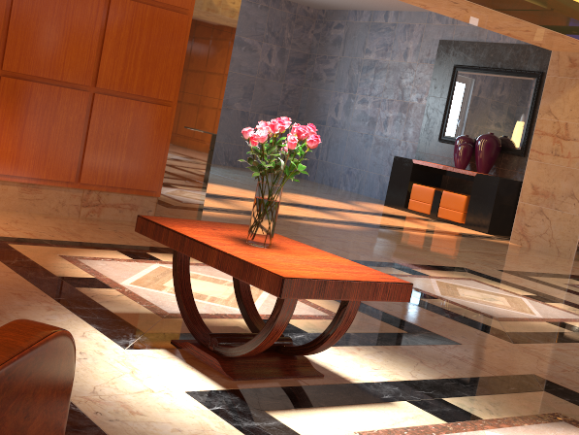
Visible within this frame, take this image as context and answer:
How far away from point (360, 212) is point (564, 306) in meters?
5.36

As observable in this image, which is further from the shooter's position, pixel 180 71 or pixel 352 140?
pixel 352 140

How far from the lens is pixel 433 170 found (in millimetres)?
14533

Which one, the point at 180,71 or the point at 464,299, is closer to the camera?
the point at 464,299

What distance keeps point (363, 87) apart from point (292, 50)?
1.91 meters

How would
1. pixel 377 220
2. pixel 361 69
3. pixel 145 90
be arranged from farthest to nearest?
pixel 361 69, pixel 377 220, pixel 145 90

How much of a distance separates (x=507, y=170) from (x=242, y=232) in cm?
1029

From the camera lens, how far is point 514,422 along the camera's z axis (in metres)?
3.87

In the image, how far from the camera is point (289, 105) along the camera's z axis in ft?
58.3

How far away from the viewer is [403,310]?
19.4 ft

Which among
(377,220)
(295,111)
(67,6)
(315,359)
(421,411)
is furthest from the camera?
(295,111)

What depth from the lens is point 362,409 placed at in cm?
362

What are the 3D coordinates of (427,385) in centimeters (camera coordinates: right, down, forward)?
(65, 80, 417)

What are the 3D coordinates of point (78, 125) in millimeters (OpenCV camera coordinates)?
(-1725, -748, 6909)

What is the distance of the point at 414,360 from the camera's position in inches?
181

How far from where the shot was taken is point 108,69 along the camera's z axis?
697 cm

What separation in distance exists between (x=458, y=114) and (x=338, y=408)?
38.2 ft

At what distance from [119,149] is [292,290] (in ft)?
13.9

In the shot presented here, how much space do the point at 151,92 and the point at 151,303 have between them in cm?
303

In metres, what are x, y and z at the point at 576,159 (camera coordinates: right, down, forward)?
(3.83, -0.78, 11.73)

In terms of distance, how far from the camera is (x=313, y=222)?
33.1 feet

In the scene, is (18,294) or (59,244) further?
(59,244)

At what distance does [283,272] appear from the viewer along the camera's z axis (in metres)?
3.37
